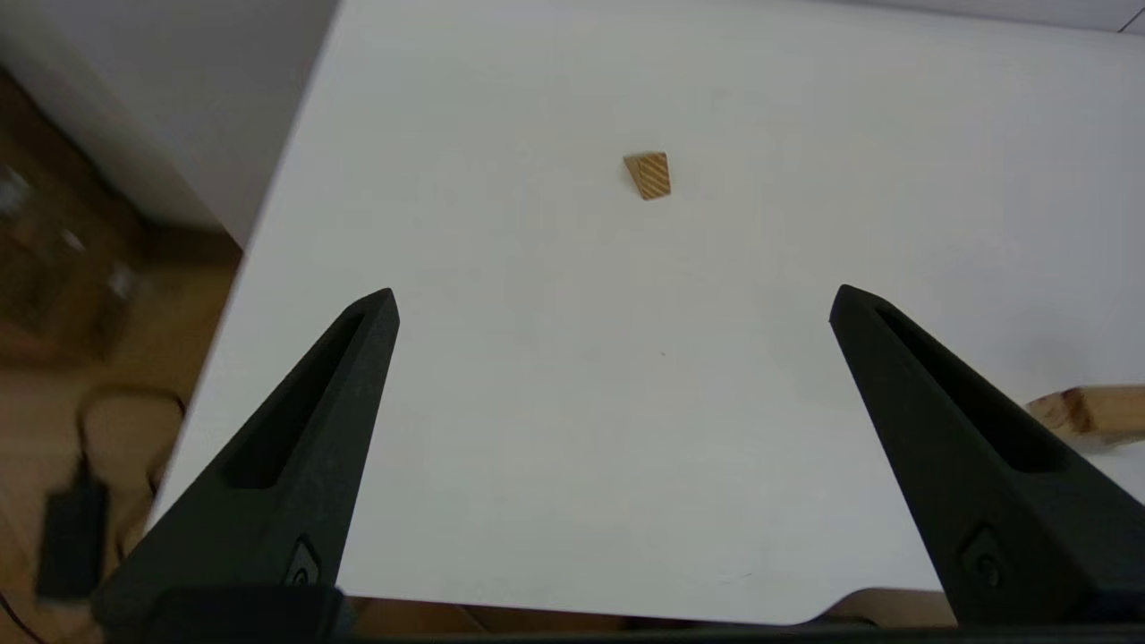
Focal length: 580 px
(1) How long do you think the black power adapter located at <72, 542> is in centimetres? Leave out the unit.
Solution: 24.6
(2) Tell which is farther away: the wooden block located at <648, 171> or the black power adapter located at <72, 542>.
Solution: black power adapter
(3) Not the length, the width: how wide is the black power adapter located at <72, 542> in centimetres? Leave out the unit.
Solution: 10.6
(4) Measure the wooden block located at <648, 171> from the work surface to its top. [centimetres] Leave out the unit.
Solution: 2.1
